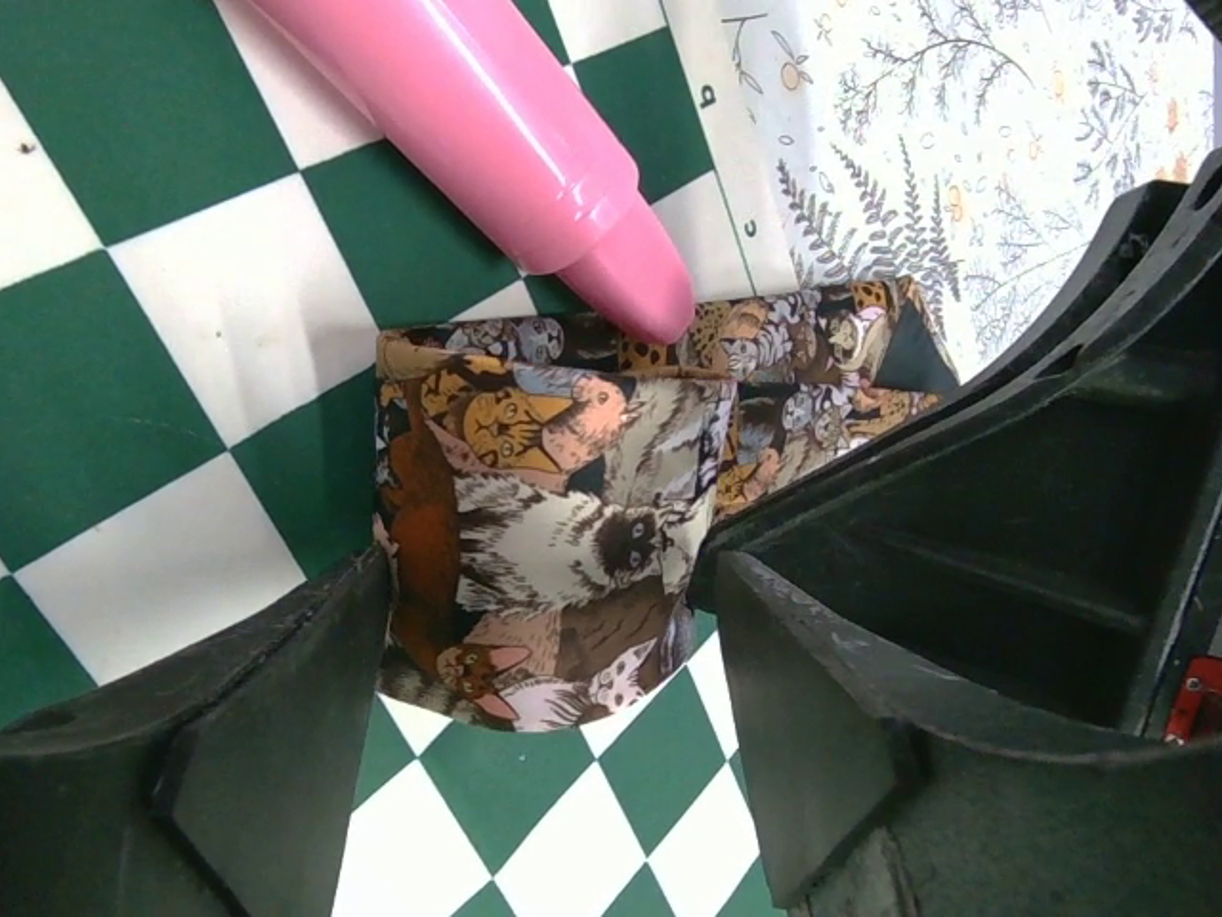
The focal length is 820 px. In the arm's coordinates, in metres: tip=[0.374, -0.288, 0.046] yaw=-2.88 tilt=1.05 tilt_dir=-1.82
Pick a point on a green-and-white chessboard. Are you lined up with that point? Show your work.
Green-and-white chessboard: pixel (94, 237)
Spot straight below the gripper: (549, 570)
Gap right in the picture ≈ -0.068 m
Gap up in the picture ≈ 0.055 m
Picture right, in the arm's axes = (cos(yaw), sin(yaw)) = (cos(-2.88), sin(-2.88)) = (-0.966, -0.259)
Picture up, in the arm's axes = (-sin(yaw), cos(yaw)) = (0.259, -0.966)
Move = gap right · picture right + gap up · picture up = -0.068 · (-0.966, -0.259) + 0.055 · (0.259, -0.966) = (0.080, -0.036) m
New position = tip + move = (0.374, -0.288) + (0.080, -0.036) = (0.454, -0.324) m
Distance to move = √(0.080² + (-0.036)²) = 0.088 m
Lined up (within 0.02 m)? 0.088 ≥ 0.02, so no
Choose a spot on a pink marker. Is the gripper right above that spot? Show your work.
Pink marker: pixel (442, 65)
Spot straight below the gripper: (549, 570)
Gap right in the picture ≈ -0.022 m
Gap up in the picture ≈ 0.085 m
Picture right, in the arm's axes = (cos(yaw), sin(yaw)) = (cos(-2.88), sin(-2.88)) = (-0.966, -0.259)
Picture up, in the arm's axes = (-sin(yaw), cos(yaw)) = (0.259, -0.966)
Move = gap right · picture right + gap up · picture up = -0.022 · (-0.966, -0.259) + 0.085 · (0.259, -0.966) = (0.043, -0.076) m
New position = tip + move = (0.374, -0.288) + (0.043, -0.076) = (0.417, -0.364) m
Distance to move = √(0.043² + (-0.076)²) = 0.087 m
Lined up (within 0.02 m)? 0.087 ≥ 0.02, so no
